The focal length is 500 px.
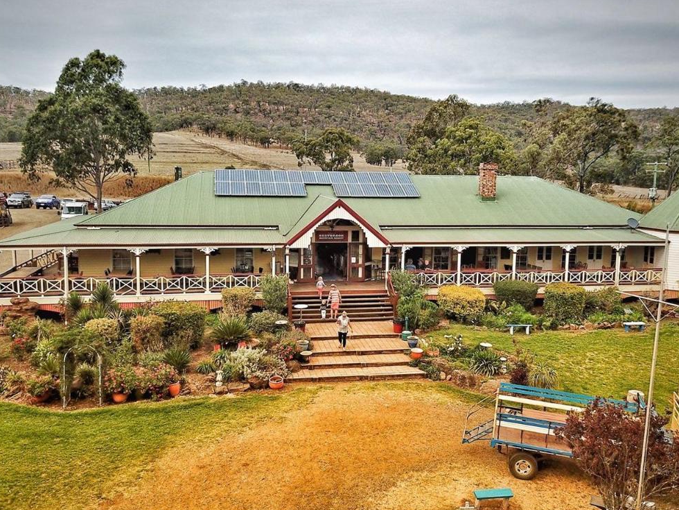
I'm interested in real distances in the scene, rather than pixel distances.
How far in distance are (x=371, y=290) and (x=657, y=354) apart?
37.8ft

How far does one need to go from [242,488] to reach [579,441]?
645cm

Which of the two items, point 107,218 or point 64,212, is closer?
point 107,218

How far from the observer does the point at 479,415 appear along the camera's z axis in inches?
537

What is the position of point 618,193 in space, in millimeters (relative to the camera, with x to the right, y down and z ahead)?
(37803, -8352, 66120)

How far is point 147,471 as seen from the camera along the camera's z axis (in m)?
10.6

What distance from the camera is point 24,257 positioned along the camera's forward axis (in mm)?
34443

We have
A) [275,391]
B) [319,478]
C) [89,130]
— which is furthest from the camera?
[89,130]

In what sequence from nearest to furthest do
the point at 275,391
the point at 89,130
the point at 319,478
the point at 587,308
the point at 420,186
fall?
the point at 319,478, the point at 275,391, the point at 587,308, the point at 420,186, the point at 89,130

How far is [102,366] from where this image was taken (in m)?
14.8

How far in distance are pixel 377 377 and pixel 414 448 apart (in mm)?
4483

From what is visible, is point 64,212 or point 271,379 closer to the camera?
point 271,379

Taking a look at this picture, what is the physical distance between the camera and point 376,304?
21951 mm

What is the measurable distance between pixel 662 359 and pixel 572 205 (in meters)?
13.4

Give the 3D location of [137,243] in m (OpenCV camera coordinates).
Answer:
(-8.53, -0.47, 21.28)

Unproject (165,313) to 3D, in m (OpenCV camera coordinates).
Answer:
(-6.16, 2.06, 17.80)

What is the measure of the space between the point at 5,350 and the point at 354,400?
12296 mm

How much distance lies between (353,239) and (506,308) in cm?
798

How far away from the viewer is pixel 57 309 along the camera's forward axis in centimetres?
2062

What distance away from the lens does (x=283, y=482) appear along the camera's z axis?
10.4 m

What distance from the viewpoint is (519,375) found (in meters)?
14.3

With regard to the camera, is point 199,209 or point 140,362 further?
point 199,209

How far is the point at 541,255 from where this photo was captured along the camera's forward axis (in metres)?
26.5
